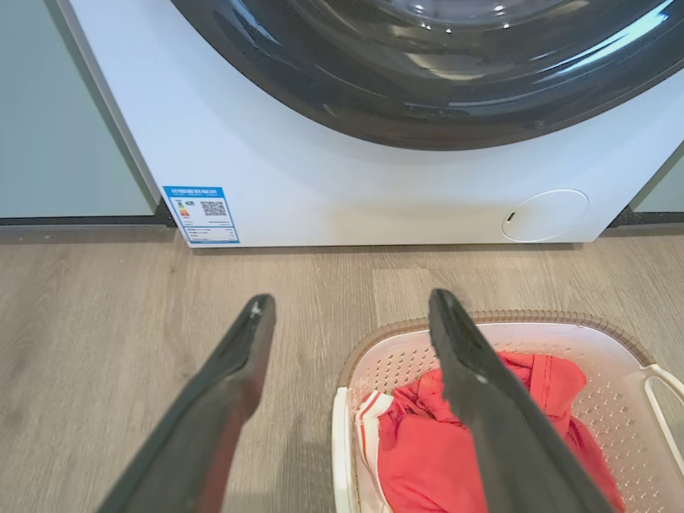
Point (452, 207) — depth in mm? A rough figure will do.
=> about 489 mm
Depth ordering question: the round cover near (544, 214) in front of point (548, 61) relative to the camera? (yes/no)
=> no
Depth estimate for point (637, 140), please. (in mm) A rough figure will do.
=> about 401 mm
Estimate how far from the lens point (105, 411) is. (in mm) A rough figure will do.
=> about 460 mm
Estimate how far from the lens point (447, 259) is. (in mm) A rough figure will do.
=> about 581 mm
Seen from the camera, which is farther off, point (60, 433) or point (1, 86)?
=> point (60, 433)
